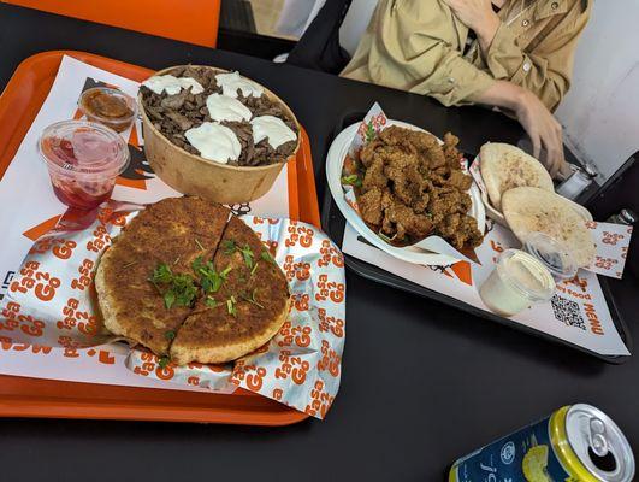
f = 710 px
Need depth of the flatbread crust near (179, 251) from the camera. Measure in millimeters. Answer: I'd estimate 649 millimeters.
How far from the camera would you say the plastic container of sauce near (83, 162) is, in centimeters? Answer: It's about 66.5 centimeters away.
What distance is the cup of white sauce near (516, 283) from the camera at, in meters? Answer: Estimated at 0.725 meters.
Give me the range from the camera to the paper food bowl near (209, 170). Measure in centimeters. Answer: The depth is 69.1 centimeters.
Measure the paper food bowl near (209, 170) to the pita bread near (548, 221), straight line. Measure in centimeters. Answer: Around 42.1 centimeters, point to point.
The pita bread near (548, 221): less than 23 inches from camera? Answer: No.
